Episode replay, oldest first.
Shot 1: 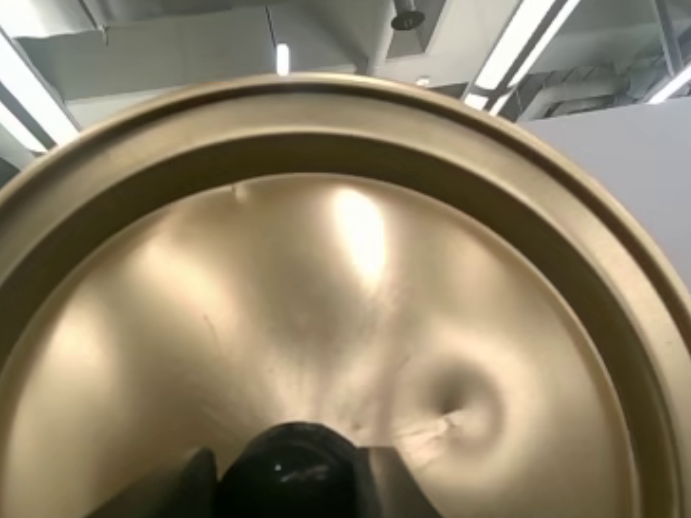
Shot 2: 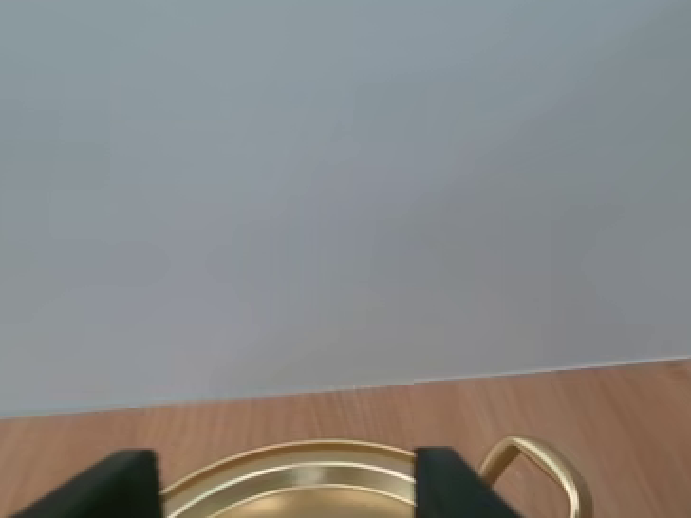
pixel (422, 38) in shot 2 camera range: 1 ft
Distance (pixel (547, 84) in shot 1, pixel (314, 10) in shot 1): 5 ft
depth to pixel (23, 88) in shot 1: 9 ft
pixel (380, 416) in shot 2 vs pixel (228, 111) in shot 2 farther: pixel (380, 416) in shot 2
